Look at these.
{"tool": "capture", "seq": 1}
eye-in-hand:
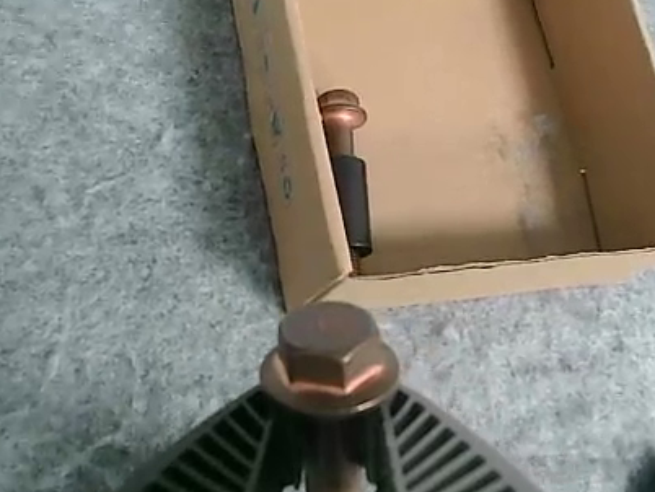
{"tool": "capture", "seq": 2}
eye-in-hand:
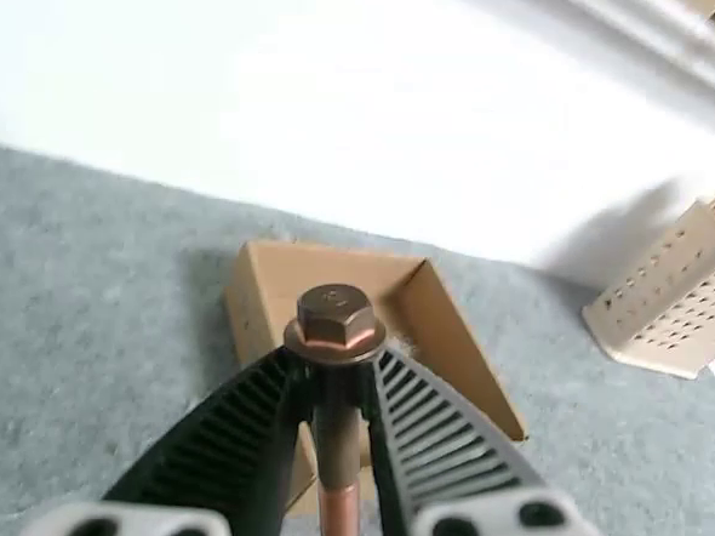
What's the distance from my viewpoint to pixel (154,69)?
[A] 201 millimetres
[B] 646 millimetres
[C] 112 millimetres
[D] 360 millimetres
[D]
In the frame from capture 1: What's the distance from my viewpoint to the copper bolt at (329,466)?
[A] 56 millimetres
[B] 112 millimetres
[B]
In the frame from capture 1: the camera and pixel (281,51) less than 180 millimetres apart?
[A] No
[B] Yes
[A]
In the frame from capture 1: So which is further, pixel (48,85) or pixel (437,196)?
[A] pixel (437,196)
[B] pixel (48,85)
[A]
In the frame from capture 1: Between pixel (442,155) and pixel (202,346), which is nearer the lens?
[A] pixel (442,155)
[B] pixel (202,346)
[B]
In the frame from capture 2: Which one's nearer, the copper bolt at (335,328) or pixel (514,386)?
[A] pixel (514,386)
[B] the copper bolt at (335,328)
[B]
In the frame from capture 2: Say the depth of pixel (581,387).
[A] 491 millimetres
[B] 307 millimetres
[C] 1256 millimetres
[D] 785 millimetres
[A]
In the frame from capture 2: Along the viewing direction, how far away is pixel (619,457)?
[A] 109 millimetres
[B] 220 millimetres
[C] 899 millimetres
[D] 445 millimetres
[D]
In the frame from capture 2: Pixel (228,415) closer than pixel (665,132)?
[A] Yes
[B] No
[A]
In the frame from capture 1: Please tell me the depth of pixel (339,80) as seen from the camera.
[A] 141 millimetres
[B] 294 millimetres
[B]
